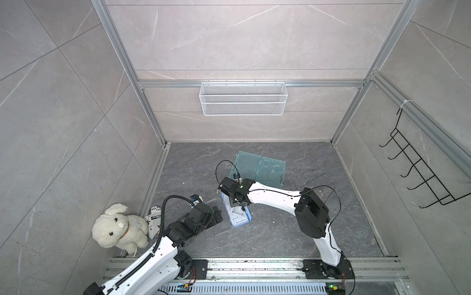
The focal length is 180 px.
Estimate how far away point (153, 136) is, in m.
1.17
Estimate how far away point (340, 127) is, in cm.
116.2
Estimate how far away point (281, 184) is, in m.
1.01
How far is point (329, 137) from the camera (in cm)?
126.2
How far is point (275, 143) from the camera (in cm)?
122.3
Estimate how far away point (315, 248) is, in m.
0.81
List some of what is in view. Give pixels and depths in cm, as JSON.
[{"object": "aluminium base rail", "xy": [219, 269], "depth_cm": 76.5}, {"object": "white plush bear toy", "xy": [132, 233], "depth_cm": 76.2}]
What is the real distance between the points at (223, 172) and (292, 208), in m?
0.61
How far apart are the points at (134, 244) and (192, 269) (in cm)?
28.6
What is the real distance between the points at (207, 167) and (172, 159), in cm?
24.4
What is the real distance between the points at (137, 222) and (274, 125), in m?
0.93
